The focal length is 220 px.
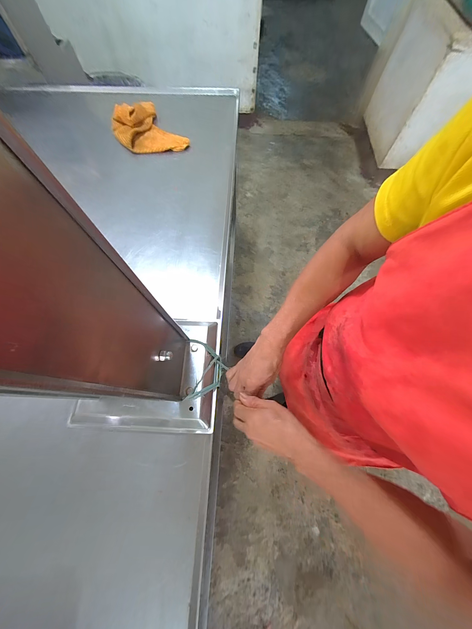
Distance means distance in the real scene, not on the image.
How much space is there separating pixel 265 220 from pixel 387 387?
5.394 ft

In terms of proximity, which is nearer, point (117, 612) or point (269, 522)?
point (117, 612)

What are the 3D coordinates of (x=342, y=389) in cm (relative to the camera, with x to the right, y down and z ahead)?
(16.2, 11.5, 33.8)

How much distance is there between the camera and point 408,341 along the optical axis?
8.54 inches

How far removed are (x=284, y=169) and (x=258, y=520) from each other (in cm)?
235.2

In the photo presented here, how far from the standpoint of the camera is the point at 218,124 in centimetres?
87.9

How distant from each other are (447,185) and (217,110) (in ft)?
3.40

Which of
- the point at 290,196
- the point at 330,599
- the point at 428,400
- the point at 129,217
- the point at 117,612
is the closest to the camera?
the point at 428,400

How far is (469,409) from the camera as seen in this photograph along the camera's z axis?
0.552 feet

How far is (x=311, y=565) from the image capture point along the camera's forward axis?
3.199 ft

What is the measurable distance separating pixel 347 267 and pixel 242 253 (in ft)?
3.98

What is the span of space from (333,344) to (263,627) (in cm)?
127.8

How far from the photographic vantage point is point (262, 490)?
1.10 metres

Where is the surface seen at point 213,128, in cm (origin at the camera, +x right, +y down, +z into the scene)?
(-8.5, -71.9, 86.1)

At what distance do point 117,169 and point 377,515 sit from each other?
43.57 inches

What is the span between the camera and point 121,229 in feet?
2.14

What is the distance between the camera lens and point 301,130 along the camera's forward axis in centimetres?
206.1

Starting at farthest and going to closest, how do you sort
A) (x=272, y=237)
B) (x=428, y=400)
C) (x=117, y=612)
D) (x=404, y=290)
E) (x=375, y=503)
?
(x=272, y=237)
(x=117, y=612)
(x=375, y=503)
(x=404, y=290)
(x=428, y=400)

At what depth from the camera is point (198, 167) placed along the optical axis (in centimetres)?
81.9

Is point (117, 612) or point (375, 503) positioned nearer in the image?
point (375, 503)

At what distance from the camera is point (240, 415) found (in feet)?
1.32

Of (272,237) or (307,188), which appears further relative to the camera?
(307,188)

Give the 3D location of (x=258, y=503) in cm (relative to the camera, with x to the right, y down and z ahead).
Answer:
(11.0, 90.5, 106.7)
